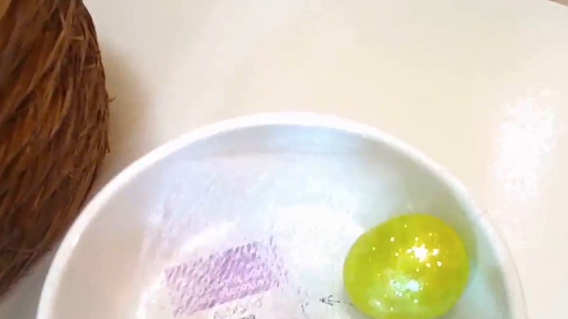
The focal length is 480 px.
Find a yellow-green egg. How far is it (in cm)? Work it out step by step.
Location: (406, 268)
Opposite edges: (347, 292), (465, 249)
Size in pixels = sqrt((465 - 347)^2 + (292 - 249)^2) = 126 px
Physical size ≈ 3.9 cm
Depth = focal length * physical size / size in pixels = 480 * 3.9 / 126 = 14.9 cm
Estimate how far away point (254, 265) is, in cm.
18.3
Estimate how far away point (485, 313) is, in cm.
14.0
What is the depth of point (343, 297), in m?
0.18
